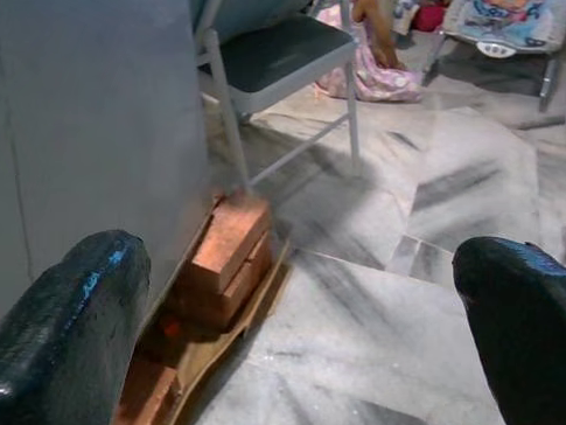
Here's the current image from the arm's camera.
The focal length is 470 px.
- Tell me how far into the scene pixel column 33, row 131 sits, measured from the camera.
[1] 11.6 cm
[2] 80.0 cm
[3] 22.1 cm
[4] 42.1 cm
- 4
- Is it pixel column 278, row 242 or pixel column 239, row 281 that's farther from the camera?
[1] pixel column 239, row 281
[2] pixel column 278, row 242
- 2
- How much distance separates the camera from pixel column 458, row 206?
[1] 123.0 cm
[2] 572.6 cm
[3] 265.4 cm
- 1
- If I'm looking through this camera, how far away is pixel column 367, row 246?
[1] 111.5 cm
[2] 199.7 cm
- 1
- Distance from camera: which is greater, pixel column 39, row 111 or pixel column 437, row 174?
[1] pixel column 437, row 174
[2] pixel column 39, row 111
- 1
